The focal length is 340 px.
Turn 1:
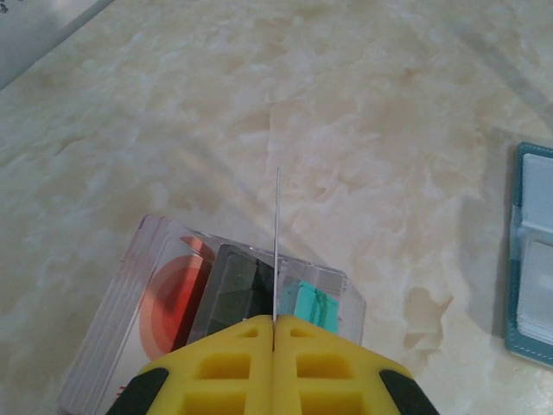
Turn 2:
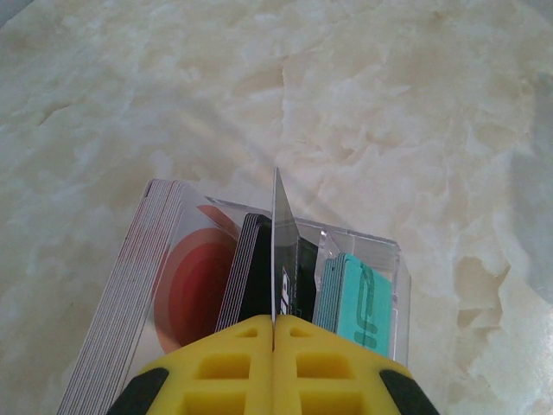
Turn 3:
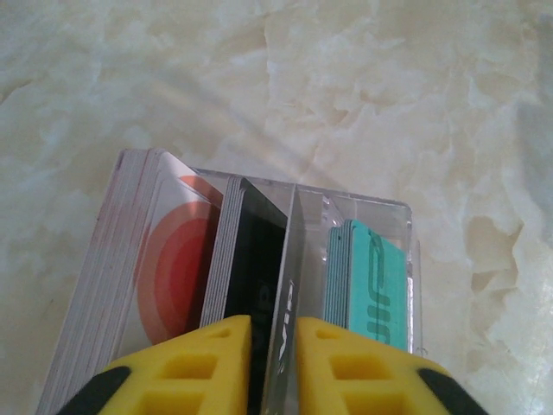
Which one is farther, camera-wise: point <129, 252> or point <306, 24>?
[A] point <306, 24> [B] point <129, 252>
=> A
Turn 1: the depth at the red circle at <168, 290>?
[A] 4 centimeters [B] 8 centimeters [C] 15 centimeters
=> C
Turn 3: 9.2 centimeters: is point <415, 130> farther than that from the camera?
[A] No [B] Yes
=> B
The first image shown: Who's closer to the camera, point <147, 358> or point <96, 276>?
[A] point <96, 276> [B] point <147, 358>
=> B
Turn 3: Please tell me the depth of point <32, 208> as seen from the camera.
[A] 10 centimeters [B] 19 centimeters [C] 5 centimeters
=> B
